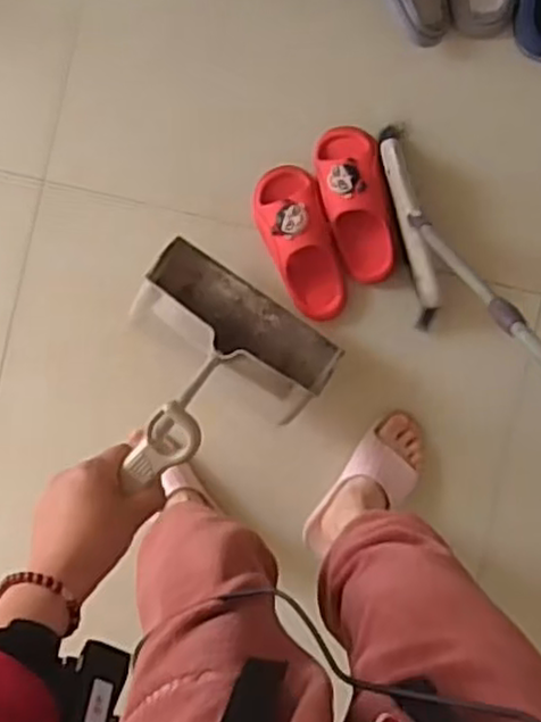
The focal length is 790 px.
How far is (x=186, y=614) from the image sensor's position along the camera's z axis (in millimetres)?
691

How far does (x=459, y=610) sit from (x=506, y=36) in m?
0.918

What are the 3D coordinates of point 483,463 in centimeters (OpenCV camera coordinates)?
(33.8, 16.1, 127.1)

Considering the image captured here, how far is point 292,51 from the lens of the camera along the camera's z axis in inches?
48.73

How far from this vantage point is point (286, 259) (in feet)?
3.903

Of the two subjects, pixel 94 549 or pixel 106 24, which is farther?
pixel 106 24

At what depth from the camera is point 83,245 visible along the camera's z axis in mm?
1302

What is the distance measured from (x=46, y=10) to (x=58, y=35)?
44 mm

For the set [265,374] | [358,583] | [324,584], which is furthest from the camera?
[265,374]

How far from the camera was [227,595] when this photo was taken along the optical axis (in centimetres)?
72.3

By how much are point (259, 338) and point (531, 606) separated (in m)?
0.565

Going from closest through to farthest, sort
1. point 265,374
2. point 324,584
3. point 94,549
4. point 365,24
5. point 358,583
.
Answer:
1. point 94,549
2. point 358,583
3. point 324,584
4. point 265,374
5. point 365,24

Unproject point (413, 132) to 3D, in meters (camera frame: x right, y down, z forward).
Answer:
(0.231, -0.371, 1.260)

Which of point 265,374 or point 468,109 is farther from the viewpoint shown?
point 468,109

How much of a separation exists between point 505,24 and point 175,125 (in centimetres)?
54.8

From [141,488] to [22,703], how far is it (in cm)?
17.0

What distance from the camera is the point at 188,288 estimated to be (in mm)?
1181

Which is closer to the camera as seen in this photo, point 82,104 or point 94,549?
point 94,549

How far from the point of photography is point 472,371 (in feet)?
4.124

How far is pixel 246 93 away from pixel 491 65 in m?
0.395

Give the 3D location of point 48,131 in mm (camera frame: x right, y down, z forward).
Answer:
(-354, -365, 1242)

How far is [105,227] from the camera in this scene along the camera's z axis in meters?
1.302

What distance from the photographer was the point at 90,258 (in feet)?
4.306
